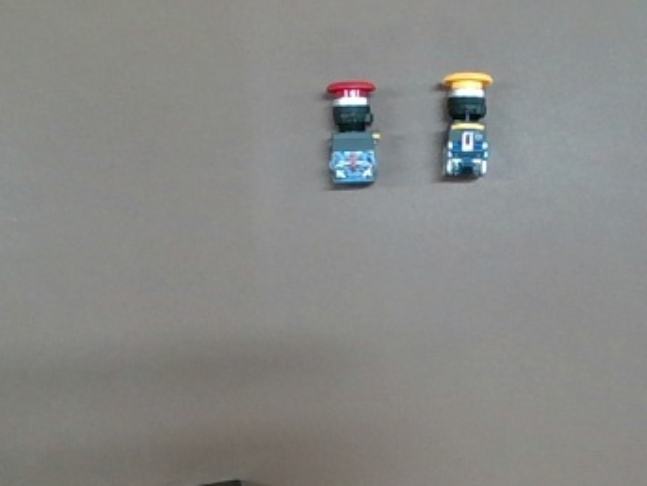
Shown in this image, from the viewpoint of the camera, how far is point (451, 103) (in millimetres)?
567

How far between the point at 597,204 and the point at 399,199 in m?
0.161

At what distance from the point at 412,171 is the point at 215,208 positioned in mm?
162

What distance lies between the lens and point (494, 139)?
587mm

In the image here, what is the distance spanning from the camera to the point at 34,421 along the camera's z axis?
0.613 metres

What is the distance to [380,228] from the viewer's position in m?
0.594

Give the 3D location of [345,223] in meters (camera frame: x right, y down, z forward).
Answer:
(0.018, -0.015, 0.596)

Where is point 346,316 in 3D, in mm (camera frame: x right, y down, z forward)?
(20, 62, 597)

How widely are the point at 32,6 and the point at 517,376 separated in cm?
49.4

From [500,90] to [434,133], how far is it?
0.203 ft

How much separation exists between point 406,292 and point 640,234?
7.74 inches

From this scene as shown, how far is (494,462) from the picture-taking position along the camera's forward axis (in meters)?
0.592

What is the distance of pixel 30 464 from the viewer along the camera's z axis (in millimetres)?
614

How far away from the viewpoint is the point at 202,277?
0.603 metres

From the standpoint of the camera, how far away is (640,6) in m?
0.579

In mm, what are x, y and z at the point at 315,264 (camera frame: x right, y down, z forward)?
(-6, 19, 598)

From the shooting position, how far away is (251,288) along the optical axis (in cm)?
60.1

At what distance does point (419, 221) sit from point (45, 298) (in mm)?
317
